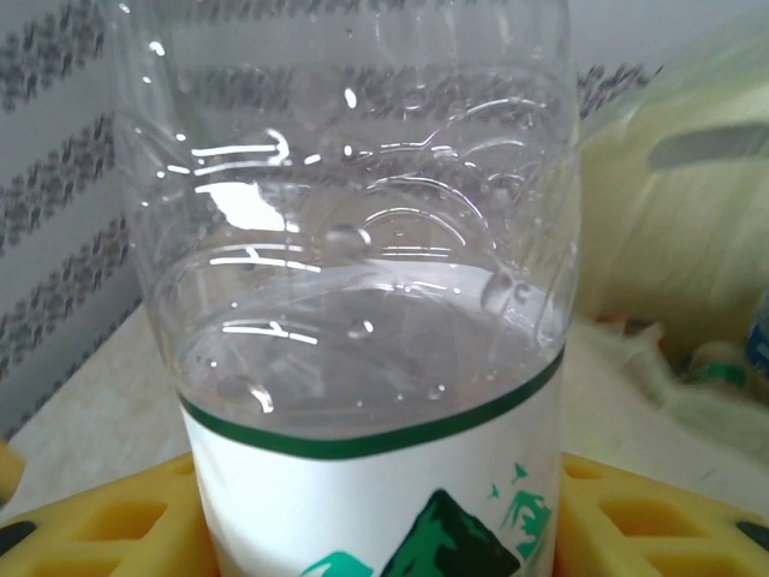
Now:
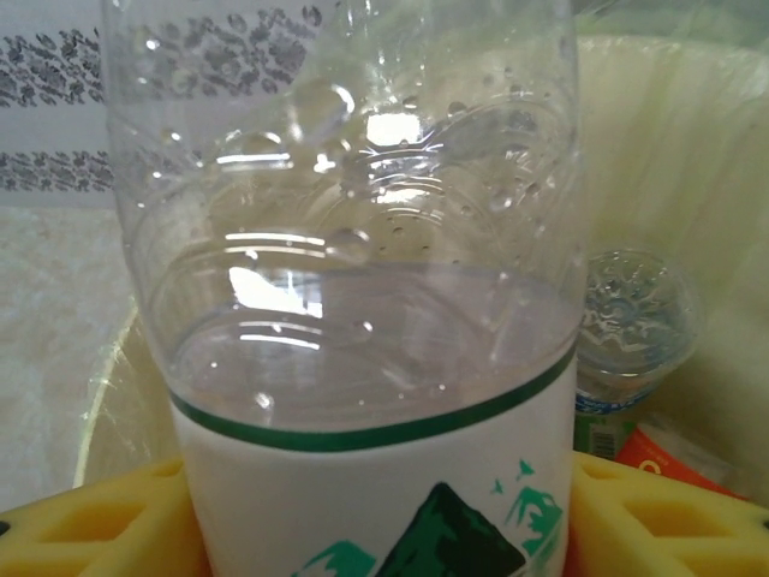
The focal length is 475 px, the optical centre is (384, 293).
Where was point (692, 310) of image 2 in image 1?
out of view
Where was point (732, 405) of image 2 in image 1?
out of view
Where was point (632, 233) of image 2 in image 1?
out of view
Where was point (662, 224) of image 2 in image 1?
out of view
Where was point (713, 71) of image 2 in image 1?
out of view
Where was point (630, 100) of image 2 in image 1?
out of view
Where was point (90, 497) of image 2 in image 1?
on the gripper
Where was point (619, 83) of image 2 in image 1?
out of view
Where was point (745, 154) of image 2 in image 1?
out of view
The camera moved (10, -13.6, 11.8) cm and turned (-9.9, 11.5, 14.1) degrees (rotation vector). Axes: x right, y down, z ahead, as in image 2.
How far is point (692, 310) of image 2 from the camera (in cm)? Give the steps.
Match in image 1: out of view, so can't triangulate
Depth ≈ 22.7 cm
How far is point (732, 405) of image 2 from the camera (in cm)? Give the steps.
Match in image 1: out of view, so can't triangulate
Depth ≈ 23.9 cm
